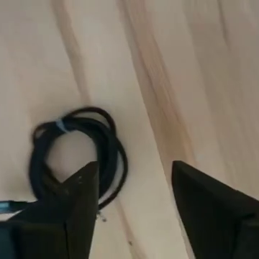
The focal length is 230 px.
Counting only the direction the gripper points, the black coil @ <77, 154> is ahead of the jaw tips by 8.5 centimeters.
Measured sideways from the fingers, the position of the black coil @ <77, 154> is 4.2 centimeters to the left.
